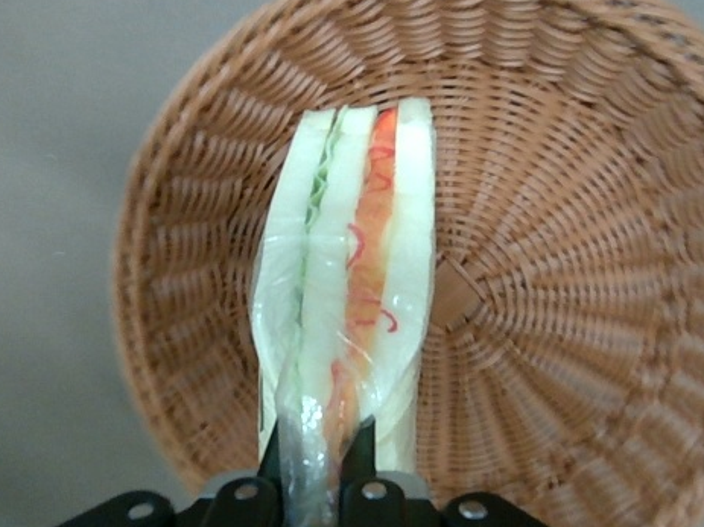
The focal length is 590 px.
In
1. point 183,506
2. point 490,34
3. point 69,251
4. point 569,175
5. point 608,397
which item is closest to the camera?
point 490,34

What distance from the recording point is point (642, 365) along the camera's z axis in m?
0.287

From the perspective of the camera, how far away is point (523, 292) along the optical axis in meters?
0.282

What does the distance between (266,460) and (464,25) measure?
0.194 metres

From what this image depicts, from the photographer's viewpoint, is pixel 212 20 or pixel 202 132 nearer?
pixel 202 132

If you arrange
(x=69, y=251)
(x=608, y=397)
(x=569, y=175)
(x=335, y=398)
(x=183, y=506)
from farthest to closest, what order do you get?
(x=183, y=506) → (x=69, y=251) → (x=608, y=397) → (x=569, y=175) → (x=335, y=398)

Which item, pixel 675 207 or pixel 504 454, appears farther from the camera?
pixel 504 454

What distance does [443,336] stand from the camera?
11.45 inches

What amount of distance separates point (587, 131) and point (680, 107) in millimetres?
43

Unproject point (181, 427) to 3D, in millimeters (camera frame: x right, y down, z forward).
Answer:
(-79, 76, 277)

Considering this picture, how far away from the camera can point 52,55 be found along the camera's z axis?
0.959 ft

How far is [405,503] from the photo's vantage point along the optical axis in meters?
0.115

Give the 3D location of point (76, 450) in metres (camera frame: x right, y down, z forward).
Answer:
(-0.156, 0.106, 0.340)

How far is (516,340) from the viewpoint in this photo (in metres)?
0.289

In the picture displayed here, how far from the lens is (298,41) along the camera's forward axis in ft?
0.783

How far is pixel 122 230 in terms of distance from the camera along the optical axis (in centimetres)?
25.2

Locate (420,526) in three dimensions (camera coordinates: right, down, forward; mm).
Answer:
(13, 50, 112)

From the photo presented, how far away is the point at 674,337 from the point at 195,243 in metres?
0.233

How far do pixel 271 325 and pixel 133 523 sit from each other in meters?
0.060

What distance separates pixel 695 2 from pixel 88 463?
1.299ft

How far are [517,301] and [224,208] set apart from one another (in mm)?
149

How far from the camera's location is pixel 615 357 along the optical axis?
0.285 m

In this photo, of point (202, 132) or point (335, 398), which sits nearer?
point (335, 398)
